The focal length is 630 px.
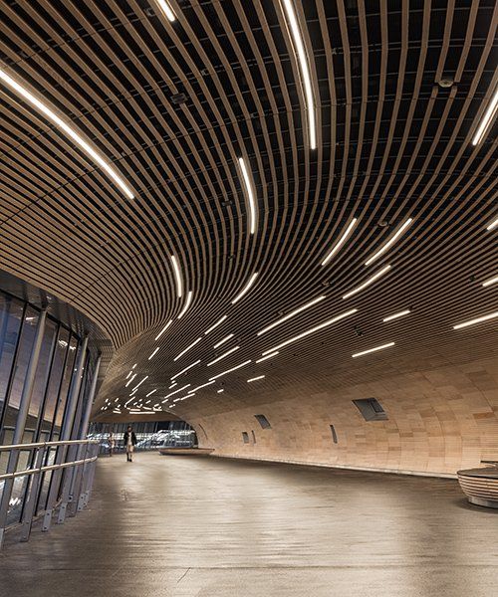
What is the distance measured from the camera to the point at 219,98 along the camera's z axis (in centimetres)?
702

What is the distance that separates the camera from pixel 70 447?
33.0ft

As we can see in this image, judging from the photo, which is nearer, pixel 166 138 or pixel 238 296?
pixel 166 138

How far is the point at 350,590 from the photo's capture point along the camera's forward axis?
5031mm

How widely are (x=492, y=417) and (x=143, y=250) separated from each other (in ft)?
49.2

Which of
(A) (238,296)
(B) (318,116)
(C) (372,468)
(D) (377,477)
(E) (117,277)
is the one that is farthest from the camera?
(C) (372,468)

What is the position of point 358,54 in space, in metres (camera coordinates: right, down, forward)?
(1.11, -2.49, 6.43)

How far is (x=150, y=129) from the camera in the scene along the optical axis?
7.36 metres

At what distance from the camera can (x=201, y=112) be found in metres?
7.20

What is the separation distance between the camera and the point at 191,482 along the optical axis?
63.9 ft

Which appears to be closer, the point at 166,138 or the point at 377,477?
the point at 166,138

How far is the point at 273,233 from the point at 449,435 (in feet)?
49.1

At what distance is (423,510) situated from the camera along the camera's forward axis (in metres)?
11.4

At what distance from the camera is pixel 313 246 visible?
12711 mm

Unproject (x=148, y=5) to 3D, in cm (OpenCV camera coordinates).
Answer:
(-88, -258, 555)

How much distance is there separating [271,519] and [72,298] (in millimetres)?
5256

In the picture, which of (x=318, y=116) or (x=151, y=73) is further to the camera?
(x=318, y=116)

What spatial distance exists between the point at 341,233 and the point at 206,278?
375 centimetres

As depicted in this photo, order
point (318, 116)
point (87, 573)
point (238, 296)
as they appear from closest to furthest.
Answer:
point (87, 573) → point (318, 116) → point (238, 296)

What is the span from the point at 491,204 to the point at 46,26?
24.6 feet

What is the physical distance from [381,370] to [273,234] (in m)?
14.2

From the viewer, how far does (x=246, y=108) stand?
7.29 meters

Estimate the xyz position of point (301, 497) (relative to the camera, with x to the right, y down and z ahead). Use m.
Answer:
(1.16, 4.45, 14.05)
